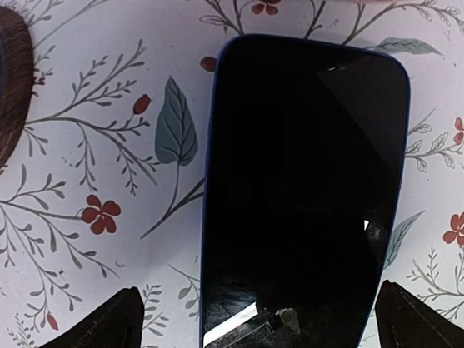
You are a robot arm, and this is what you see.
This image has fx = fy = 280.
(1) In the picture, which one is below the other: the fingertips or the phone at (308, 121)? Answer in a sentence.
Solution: In the picture, the fingertips are below the phone at (308, 121).
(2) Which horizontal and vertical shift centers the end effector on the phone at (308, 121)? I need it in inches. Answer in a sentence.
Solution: The in-plane displacement between the gripper axis and the phone at (308, 121) amounts to 0.7 inches right and 2.3 inches up.
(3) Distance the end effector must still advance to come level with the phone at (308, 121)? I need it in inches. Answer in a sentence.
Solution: Along the tool axis, the phone at (308, 121) sits beyond the tool tip by 1.2 inches.
